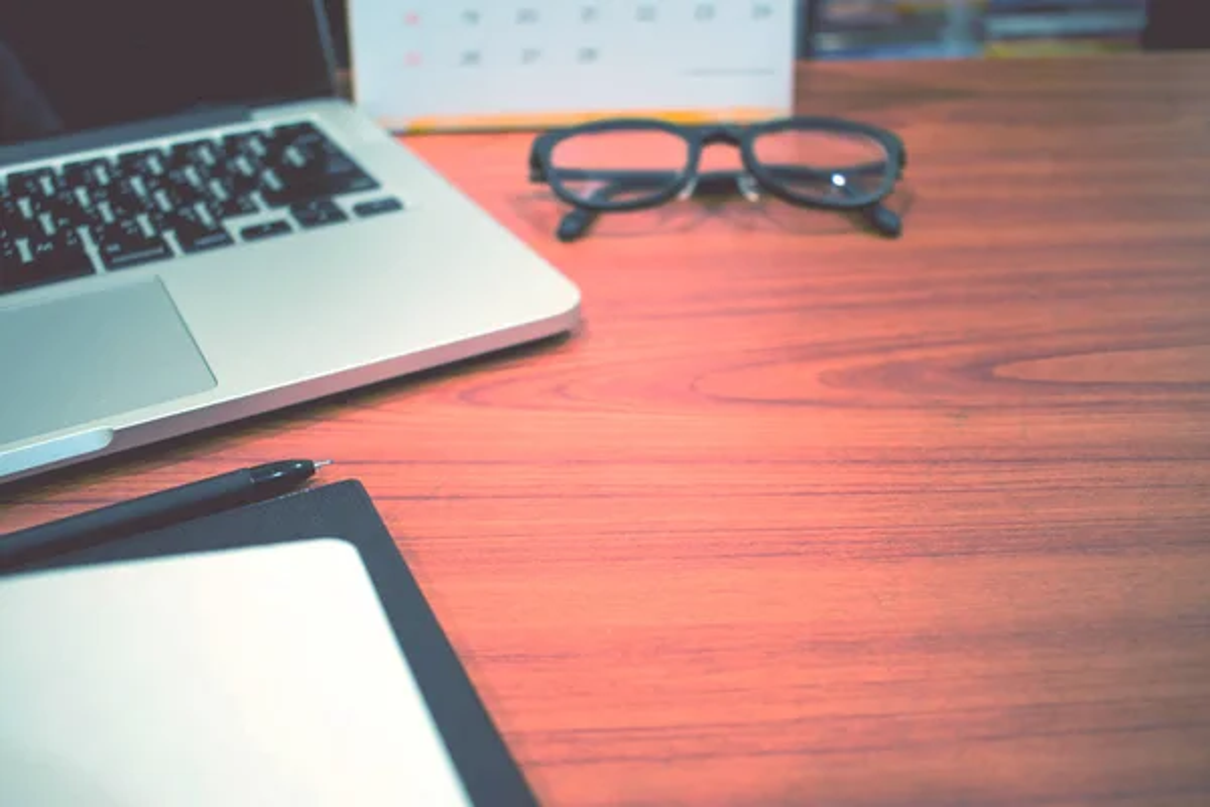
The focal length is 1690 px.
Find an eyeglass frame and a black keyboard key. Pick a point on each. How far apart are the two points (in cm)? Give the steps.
Eyeglass frame: pixel (718, 138), depth ≈ 62.5 cm
Black keyboard key: pixel (317, 188), depth ≈ 57.7 cm
Difference in the image plane ≈ 14.2 cm
Depth difference = 62.5 − 57.7 = 4.8 cm
Distance = √(difference in the image plane² + depth difference²) = √(14.2² + 4.8²) = 15.0 cm
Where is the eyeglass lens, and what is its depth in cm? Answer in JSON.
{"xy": [620, 164], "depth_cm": 64.9}
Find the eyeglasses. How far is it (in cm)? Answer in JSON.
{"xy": [680, 150], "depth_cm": 65.7}
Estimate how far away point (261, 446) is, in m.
0.488
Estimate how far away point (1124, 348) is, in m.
0.519
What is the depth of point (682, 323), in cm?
53.8
